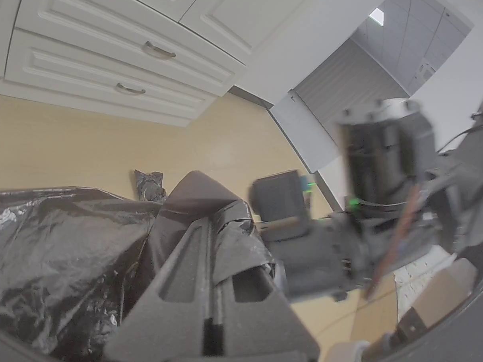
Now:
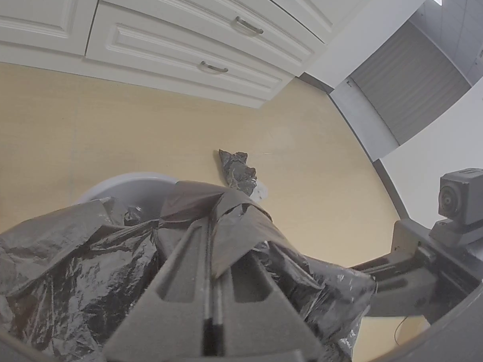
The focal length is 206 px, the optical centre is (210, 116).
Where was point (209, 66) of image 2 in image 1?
[125, 88]
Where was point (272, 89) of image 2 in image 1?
[195, 108]
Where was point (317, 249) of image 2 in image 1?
hidden
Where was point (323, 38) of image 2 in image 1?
[243, 60]
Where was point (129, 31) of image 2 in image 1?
[44, 55]
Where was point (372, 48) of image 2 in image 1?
[310, 66]
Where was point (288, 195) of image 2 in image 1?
hidden
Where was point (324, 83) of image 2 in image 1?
[263, 99]
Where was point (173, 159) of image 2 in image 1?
[86, 179]
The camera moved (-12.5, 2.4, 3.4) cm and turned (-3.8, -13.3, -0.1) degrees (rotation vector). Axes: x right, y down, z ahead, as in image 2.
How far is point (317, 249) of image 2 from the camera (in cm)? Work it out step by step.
Match in image 1: hidden, so can't triangulate
Estimated depth ≈ 64.5 cm
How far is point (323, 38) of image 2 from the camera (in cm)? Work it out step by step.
Match in image 1: (243, 60)
Lens distortion: too large to triangulate
Estimated depth ≈ 71.6 cm
